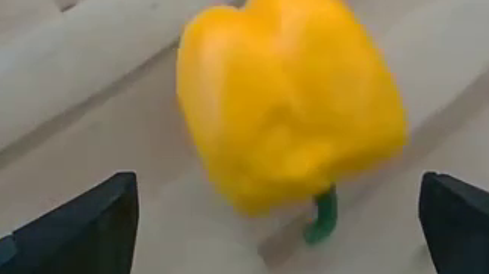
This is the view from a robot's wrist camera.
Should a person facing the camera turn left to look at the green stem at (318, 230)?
yes
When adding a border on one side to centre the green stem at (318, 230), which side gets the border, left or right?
right
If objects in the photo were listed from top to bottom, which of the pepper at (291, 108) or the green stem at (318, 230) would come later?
the green stem
